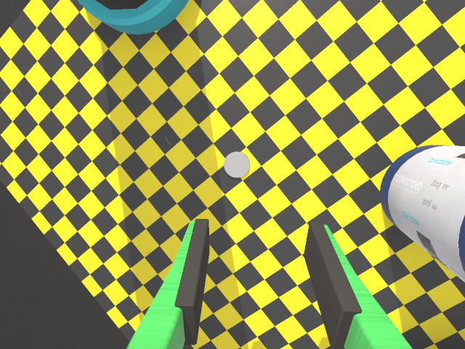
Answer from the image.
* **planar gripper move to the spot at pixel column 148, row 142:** Left: 78 millimetres; up: 4 millimetres.
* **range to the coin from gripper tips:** 91 millimetres.
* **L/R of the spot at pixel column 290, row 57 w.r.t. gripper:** Right.
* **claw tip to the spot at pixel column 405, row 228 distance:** 98 millimetres.
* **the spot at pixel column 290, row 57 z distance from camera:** 186 millimetres.
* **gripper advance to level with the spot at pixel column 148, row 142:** 107 millimetres.
